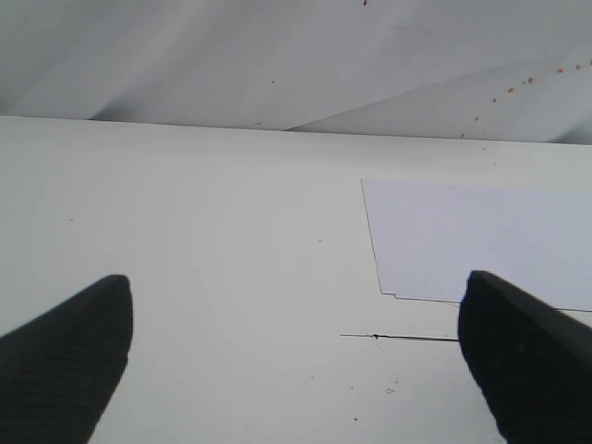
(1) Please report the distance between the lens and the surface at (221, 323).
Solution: 14.3 in.
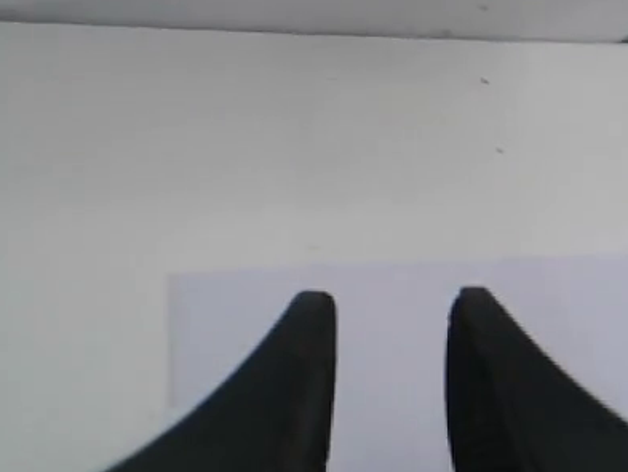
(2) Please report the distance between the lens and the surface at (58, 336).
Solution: 14.1 in.
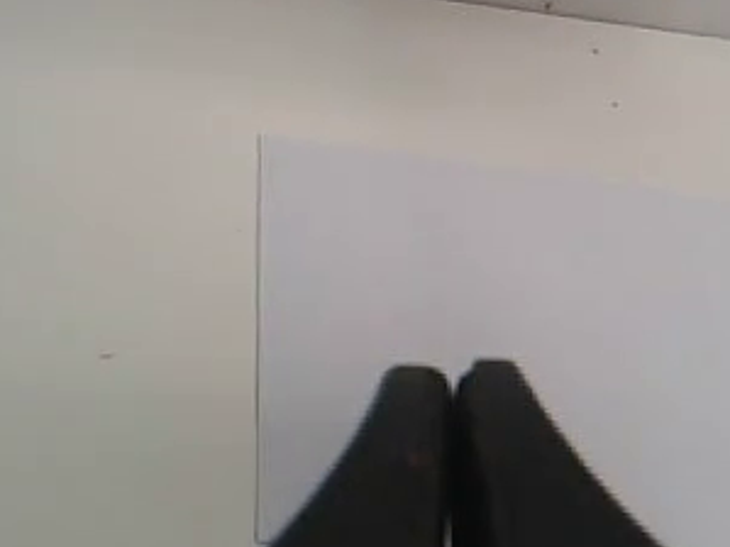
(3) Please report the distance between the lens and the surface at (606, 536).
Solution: 3.3 in.
